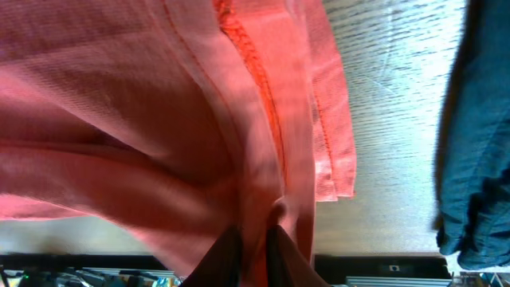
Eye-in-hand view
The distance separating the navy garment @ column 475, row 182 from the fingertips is twelve centimetres.
